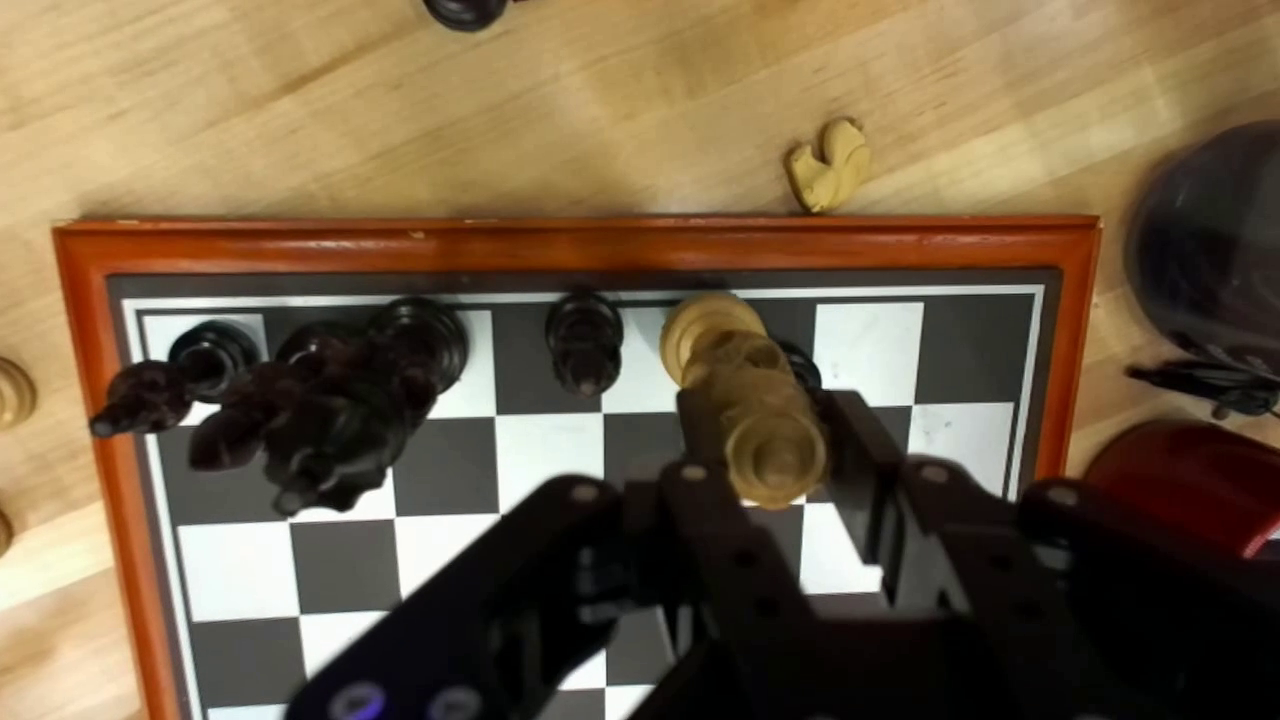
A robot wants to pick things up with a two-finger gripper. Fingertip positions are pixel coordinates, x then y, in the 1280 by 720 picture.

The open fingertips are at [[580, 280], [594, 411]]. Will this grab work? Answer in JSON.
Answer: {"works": true}

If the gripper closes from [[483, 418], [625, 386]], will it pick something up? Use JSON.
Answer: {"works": false, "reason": "slips"}

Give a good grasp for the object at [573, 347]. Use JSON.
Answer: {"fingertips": [[523, 354], [650, 340]]}

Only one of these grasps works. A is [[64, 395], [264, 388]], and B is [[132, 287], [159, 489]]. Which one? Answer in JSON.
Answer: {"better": "B", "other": "blocked"}

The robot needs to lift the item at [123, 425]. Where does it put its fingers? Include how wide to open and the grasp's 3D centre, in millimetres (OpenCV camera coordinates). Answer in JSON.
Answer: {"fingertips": [[163, 481], [167, 297]], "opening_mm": 58, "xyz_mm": [-143, 10, 221]}

